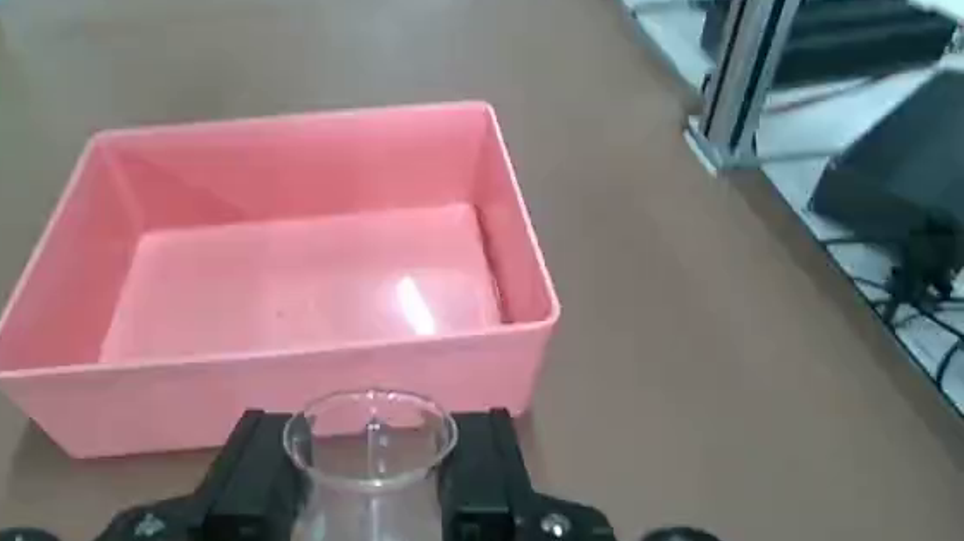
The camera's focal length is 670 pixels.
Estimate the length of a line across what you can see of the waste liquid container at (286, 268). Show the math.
Actual span ≈ 31.9 cm
Edges: (8, 304), (541, 252)
Span in the image = √((541 - 8)² + (304 - 252)²) = 536 px
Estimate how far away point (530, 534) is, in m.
0.102
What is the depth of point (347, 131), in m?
0.544
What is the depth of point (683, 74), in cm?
77.2
